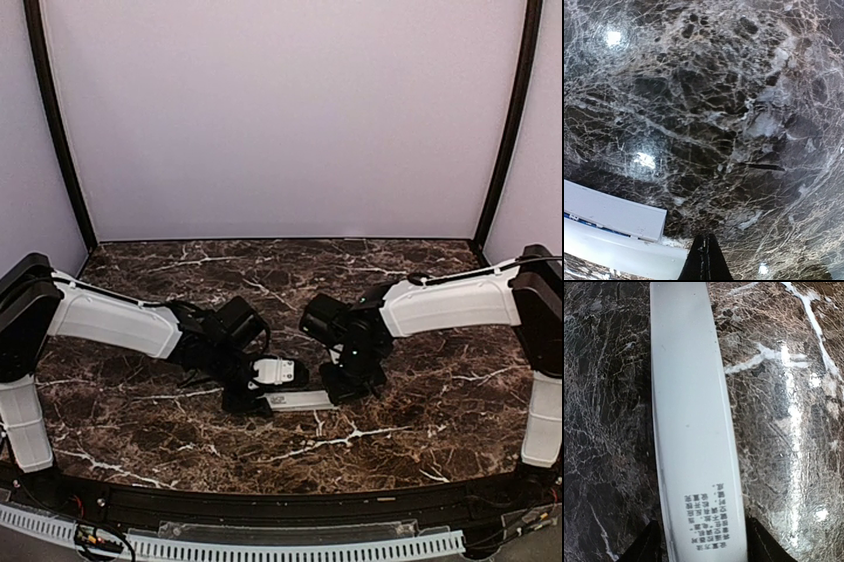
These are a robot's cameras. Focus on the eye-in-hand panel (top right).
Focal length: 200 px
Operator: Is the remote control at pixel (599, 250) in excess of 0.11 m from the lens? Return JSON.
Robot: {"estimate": false}
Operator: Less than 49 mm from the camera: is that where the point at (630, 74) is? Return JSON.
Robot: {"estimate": false}
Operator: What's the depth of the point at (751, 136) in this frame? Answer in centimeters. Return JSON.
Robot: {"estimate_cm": 8.0}
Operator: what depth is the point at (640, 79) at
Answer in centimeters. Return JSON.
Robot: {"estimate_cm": 7.3}
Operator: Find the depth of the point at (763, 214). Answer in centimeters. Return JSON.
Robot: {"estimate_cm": 9.3}
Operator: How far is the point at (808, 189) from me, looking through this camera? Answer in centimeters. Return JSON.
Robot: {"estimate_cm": 8.8}
